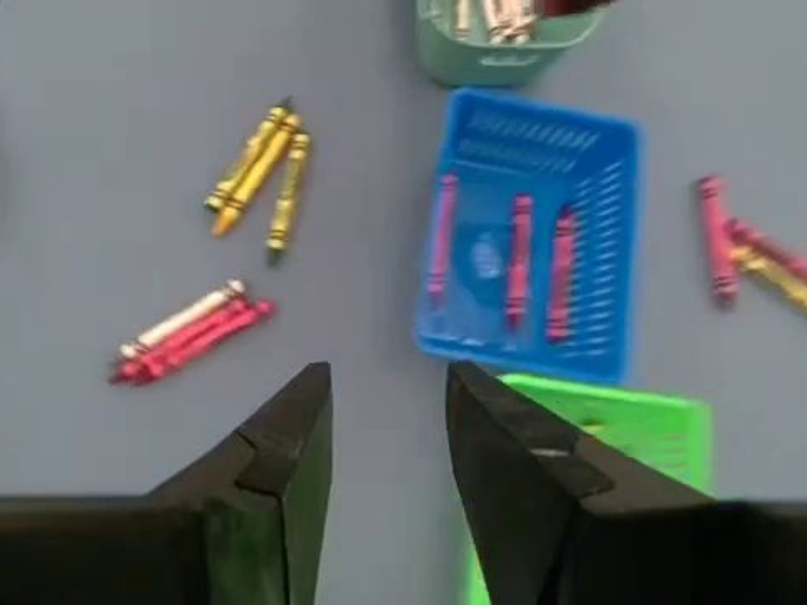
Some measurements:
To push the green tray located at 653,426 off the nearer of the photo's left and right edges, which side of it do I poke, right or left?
Left.
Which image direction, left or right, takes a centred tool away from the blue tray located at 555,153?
Left.
